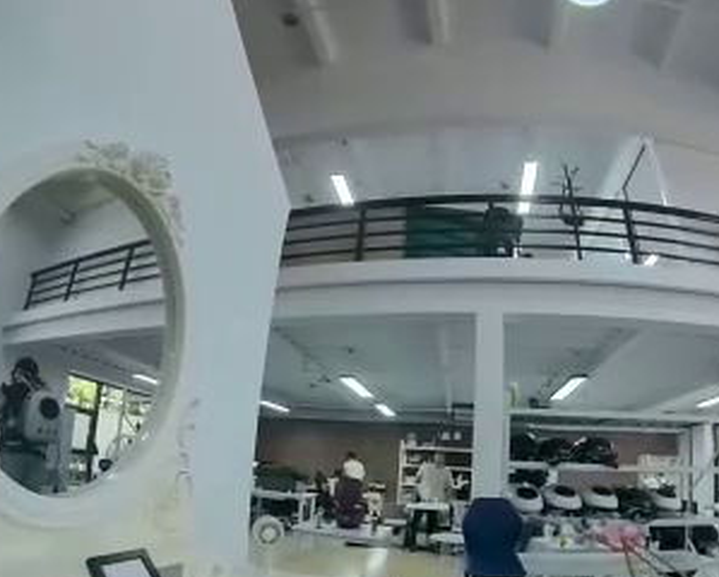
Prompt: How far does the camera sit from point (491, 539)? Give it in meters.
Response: about 1.994 m

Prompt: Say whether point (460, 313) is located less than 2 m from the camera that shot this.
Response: no

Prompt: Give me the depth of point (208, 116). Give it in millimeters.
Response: about 971 mm

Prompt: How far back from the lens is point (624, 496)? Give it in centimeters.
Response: about 217.1 cm

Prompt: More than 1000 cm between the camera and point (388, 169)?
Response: no

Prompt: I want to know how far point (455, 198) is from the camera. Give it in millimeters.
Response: about 3934 mm

